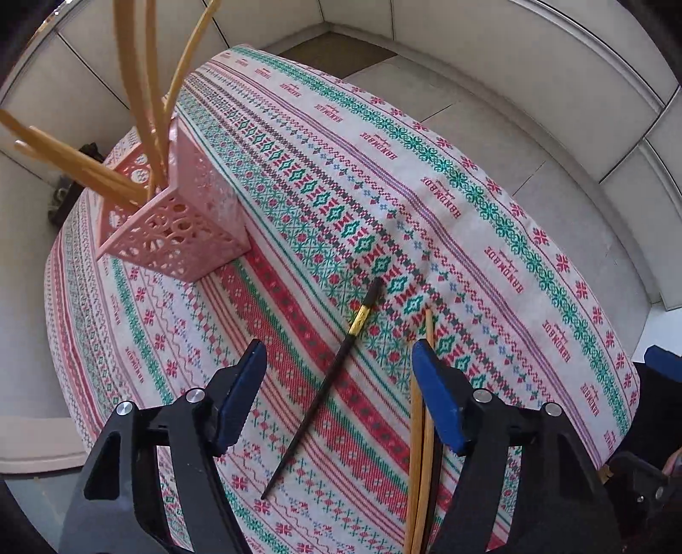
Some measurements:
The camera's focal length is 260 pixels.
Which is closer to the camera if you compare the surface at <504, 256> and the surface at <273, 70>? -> The surface at <504, 256>
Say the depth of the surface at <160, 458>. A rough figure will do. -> About 6 in
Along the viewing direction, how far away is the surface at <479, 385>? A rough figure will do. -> About 6 in
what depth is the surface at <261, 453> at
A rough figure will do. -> About 6 in
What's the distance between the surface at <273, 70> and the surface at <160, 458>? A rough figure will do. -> About 18 in
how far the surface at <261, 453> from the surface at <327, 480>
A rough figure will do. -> About 2 in
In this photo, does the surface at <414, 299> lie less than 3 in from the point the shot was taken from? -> No
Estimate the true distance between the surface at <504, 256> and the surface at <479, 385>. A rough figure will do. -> About 4 in
